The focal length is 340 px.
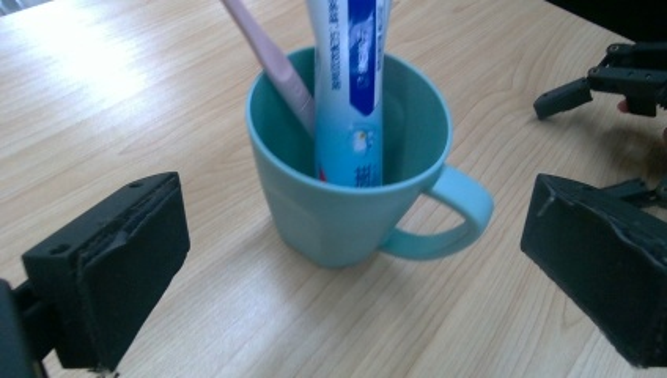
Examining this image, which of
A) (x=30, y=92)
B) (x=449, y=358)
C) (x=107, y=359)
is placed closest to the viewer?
(x=107, y=359)

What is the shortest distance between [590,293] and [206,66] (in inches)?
12.11

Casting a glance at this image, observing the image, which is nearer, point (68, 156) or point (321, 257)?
point (321, 257)

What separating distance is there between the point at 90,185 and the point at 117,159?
24 mm

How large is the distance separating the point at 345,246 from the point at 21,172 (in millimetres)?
224

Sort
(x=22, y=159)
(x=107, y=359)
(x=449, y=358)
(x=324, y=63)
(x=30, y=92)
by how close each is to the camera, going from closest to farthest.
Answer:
(x=107, y=359) → (x=324, y=63) → (x=449, y=358) → (x=22, y=159) → (x=30, y=92)

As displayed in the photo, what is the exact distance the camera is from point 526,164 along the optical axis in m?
0.271

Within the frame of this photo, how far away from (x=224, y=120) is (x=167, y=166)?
2.20 inches

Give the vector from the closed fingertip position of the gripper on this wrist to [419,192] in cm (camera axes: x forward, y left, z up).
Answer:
(2.9, -2.5, 0.0)

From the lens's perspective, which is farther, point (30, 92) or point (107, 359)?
point (30, 92)

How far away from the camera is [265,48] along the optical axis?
0.465 ft

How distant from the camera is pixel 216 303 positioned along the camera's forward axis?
0.636ft

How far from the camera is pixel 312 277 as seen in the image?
20.7cm

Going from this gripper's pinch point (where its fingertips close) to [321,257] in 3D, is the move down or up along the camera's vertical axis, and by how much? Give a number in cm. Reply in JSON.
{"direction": "down", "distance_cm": 3.7}

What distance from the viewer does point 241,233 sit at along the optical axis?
218 mm

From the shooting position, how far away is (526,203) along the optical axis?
0.251m

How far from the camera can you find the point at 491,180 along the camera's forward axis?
25.9 cm

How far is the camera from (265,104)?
0.517 feet

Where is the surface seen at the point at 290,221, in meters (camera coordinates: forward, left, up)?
(0.170, 0.022, -0.016)

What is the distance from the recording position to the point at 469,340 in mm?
196

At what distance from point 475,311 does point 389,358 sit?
61 millimetres

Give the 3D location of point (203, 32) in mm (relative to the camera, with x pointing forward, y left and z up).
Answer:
(322, 123, 149)

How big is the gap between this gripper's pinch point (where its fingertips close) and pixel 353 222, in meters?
0.035

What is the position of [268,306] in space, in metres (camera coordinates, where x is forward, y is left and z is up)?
(0.196, 0.038, -0.067)

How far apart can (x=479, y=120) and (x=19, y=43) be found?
15.69 inches

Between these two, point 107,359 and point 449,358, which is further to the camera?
point 449,358

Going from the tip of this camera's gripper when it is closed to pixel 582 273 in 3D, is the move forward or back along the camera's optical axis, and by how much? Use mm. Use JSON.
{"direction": "back", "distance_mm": 38}
